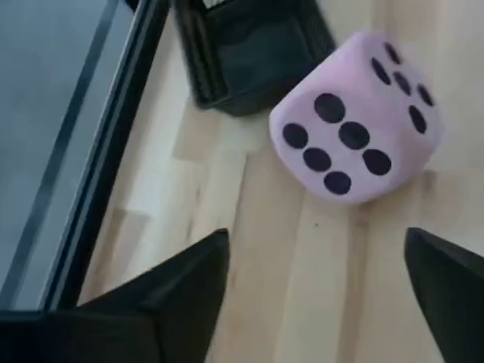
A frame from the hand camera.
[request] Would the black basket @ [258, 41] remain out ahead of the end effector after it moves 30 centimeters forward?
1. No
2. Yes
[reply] 1. No
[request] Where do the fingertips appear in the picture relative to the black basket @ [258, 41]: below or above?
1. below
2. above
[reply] 1. below
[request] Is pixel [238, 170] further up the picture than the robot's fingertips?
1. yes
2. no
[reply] 1. yes
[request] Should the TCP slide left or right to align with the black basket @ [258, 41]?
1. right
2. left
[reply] 2. left
